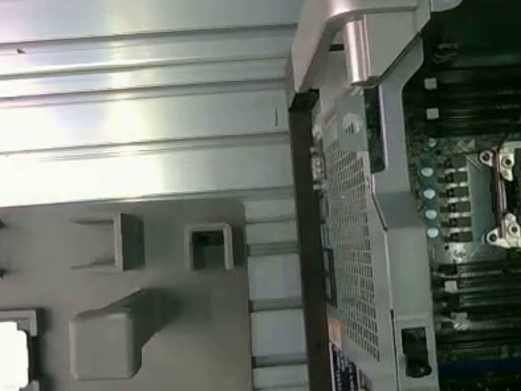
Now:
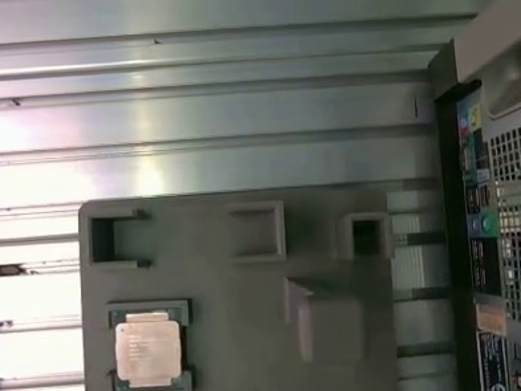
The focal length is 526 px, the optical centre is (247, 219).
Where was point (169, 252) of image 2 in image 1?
[23, 261]
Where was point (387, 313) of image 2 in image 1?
[241, 323]
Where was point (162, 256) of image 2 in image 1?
[16, 265]
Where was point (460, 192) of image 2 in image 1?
[313, 202]
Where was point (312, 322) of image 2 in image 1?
[76, 337]
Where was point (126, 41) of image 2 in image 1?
out of view
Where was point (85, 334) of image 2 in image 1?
out of view
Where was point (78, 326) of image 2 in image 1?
out of view
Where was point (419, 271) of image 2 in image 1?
[278, 281]
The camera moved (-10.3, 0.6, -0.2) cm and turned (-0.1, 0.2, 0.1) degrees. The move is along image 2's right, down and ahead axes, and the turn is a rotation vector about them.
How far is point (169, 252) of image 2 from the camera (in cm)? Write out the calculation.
Match in image 1: (23, 261)
Lens distortion: small
Corrected for the turn = (23, 261) rotated by (0.1, -0.2, -0.1) degrees = (21, 261)
Parallax in x = 21 - 169 = -148 px
Pixels from centre = 21 - 247 = -226 px
Depth = (focal length * move right - pixels from centre * move ahead) / parallax = (526 * (-10.3) - (-226) * (-0.2)) / (-148) = (-5417.8 - 45.2) / (-148) = -5463 / (-148) = 36.9 cm
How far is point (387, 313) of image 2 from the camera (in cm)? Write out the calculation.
Match in image 1: (241, 323)
Lens distortion: small
Corrected for the turn = (241, 323) rotated by (0.1, -0.2, -0.1) degrees = (239, 322)
Parallax in x = 239 - 387 = -148 px
Pixels from centre = 239 - 247 = -8 px
Depth = (focal length * move right - pixels from centre * move ahead) / parallax = (526 * (-10.3) - (-8) * (-0.2)) / (-148) = (-5417.8 - 1.6) / (-148) = -5419.4 / (-148) = 36.6 cm
